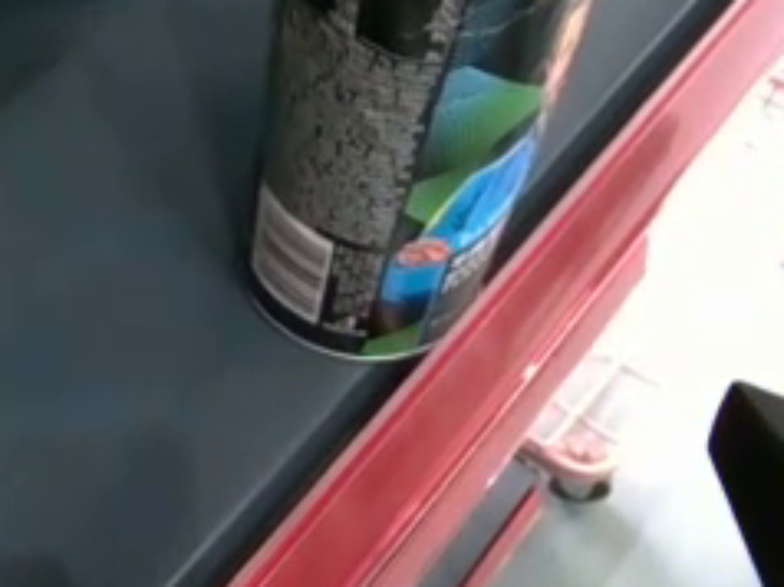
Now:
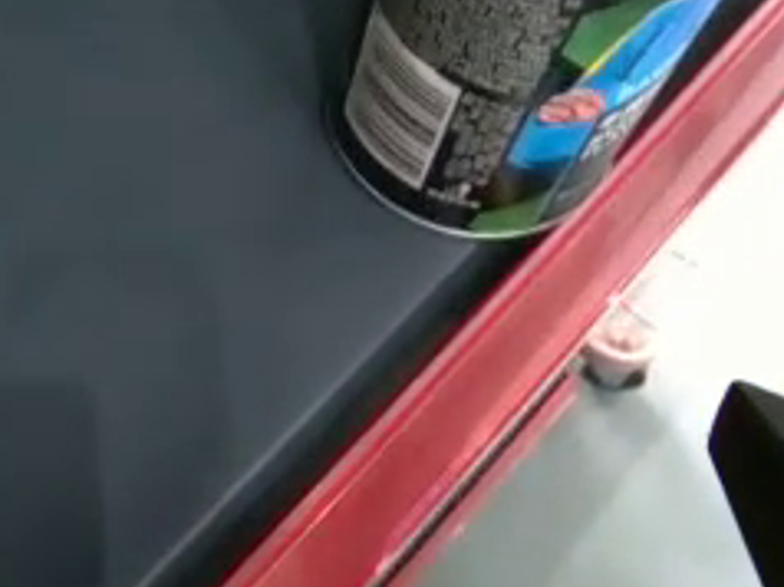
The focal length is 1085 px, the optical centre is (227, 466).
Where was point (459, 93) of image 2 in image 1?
[333, 247]
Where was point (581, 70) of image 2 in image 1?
[423, 224]
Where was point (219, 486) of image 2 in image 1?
[158, 580]
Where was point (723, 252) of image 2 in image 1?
[674, 366]
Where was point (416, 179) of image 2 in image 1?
[312, 316]
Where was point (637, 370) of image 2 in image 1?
[601, 481]
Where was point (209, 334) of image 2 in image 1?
[146, 455]
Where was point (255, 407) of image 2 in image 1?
[187, 512]
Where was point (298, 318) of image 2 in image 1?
[220, 437]
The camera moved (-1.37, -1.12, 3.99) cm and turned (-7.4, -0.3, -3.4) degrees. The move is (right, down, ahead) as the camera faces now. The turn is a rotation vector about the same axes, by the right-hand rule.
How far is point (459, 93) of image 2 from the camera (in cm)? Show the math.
Same point in image 1: (333, 247)
Lens distortion: small
Without the rotation = (333, 247) rotated by (7.4, 0.3, 3.4) degrees = (360, 104)
Disparity in x = 360 - 459 = -99 px
Pixels from centre = 360 - 227 = 133 px
Depth = (focal length * move right - pixels from centre * move ahead) / disparity = (1085 * (-1.37) - 133 * 3.99) / (-99) = (-1486.45 - 530.67) / (-99) = -2017.12 / (-99) = 20.4 cm
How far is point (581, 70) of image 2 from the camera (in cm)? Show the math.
Same point in image 1: (423, 224)
Lens distortion: small
Without the rotation = (423, 224) rotated by (7.4, 0.3, 3.4) degrees = (455, 84)
Disparity in x = 455 - 581 = -126 px
Pixels from centre = 455 - 227 = 228 px
Depth = (focal length * move right - pixels from centre * move ahead) / disparity = (1085 * (-1.37) - 228 * 3.99) / (-126) = (-1486.45 - 909.72) / (-126) = -2396.17 / (-126) = 19.0 cm
